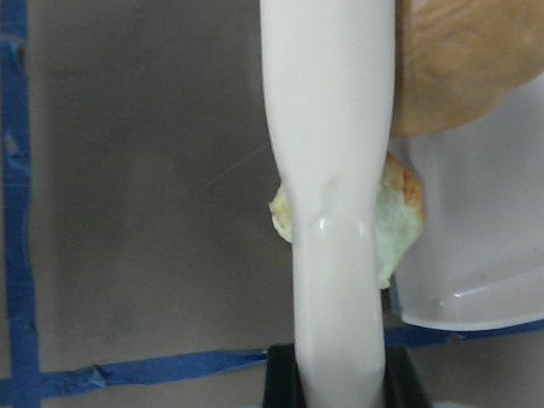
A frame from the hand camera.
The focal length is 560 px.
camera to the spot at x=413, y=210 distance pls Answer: roughly 200 mm
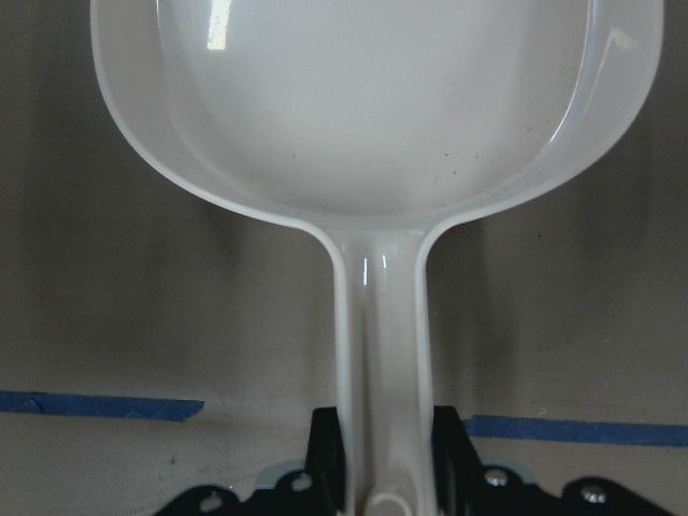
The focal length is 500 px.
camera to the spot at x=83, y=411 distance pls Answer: roughly 240 mm
